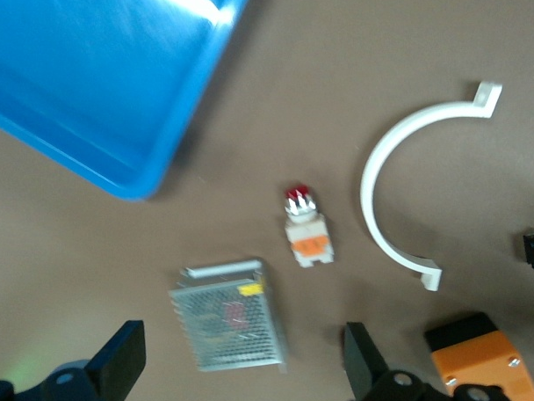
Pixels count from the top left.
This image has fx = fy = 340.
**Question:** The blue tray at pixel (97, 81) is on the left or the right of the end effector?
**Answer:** Left

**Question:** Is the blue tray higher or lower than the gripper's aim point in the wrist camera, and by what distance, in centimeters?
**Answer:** Up by 18 cm

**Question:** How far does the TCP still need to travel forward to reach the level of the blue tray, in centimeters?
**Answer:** 19 cm

